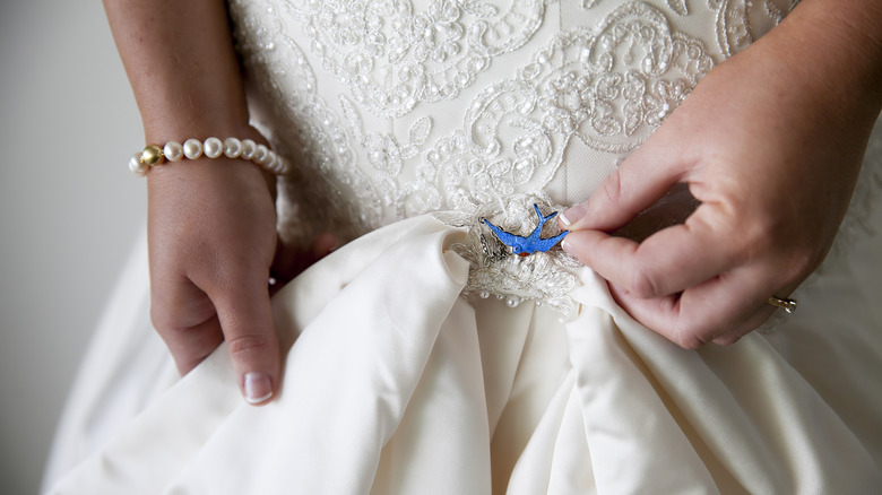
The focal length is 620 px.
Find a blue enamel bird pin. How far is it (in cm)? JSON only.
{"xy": [529, 240], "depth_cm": 25.0}
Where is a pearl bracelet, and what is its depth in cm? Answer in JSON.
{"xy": [208, 152], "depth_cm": 28.5}
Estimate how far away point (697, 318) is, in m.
0.216
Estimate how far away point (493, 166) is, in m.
0.256
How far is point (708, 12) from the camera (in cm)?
23.5
